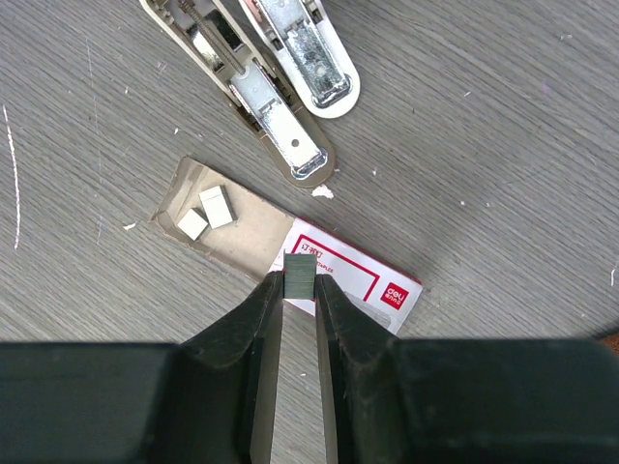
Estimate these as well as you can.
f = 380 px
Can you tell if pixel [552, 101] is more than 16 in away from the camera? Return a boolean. false
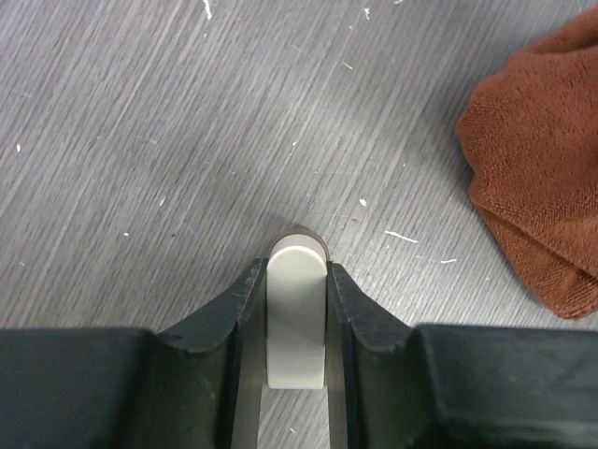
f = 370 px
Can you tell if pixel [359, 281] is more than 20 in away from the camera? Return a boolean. false
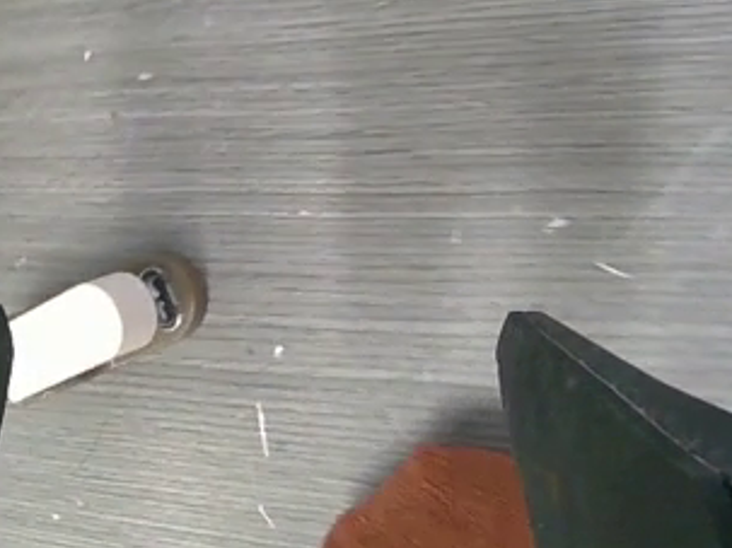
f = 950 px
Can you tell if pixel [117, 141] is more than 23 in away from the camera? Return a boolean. false
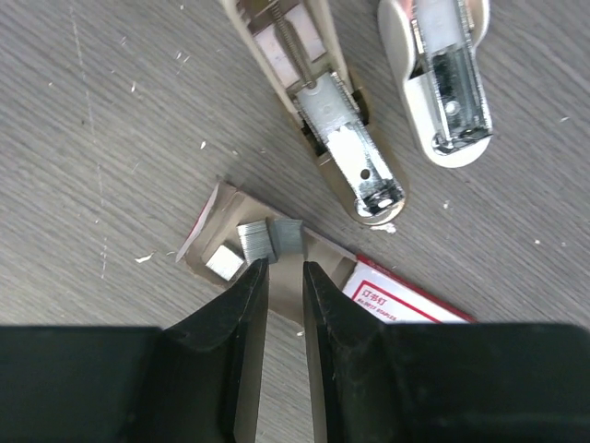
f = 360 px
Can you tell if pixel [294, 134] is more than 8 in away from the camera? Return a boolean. false
